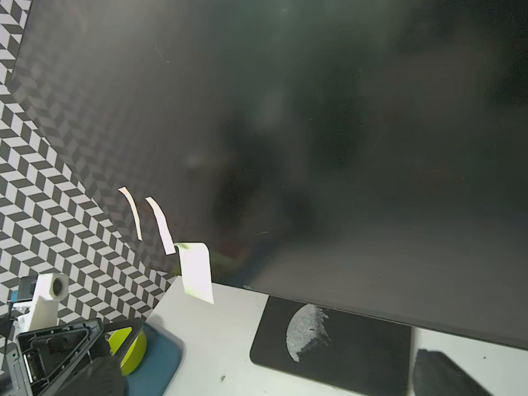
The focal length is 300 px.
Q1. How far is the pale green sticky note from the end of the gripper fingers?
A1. Distance is 276 mm.

